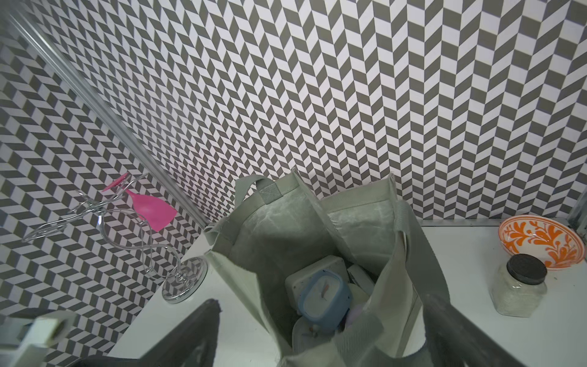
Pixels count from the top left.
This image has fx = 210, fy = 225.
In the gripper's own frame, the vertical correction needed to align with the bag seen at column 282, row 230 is 154mm down.
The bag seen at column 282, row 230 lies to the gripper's left.
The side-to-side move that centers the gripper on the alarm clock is 45mm to the right.
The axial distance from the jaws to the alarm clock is 182mm.
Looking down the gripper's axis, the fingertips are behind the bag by 254mm.
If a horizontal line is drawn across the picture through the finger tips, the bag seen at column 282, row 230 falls above it.
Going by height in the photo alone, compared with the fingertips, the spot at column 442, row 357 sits lower.
